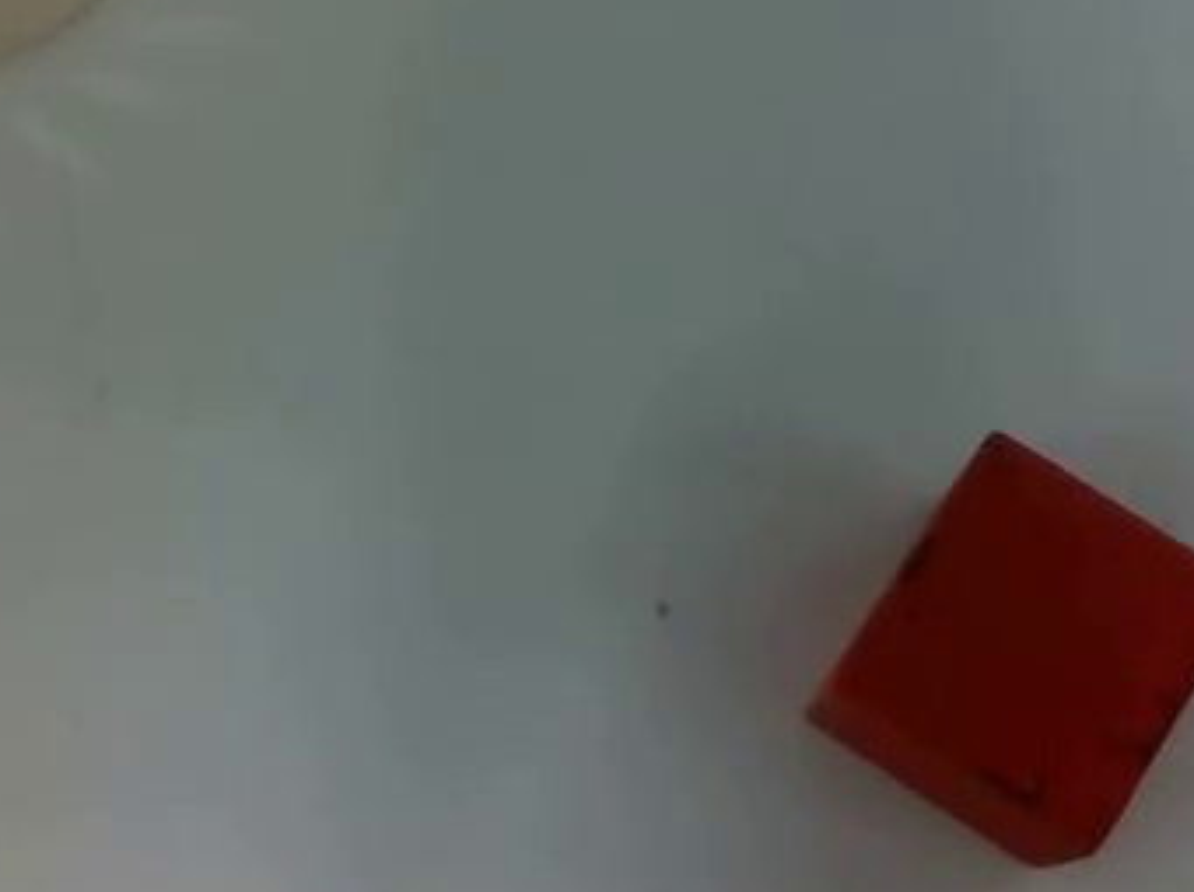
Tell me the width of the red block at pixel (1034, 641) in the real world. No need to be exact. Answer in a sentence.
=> A grasp on the red block at pixel (1034, 641) requires a jaw opening of about 5 cm.
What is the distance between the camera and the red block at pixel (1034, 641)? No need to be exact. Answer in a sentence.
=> The red block at pixel (1034, 641) lies at roughly 34 cm from the camera.
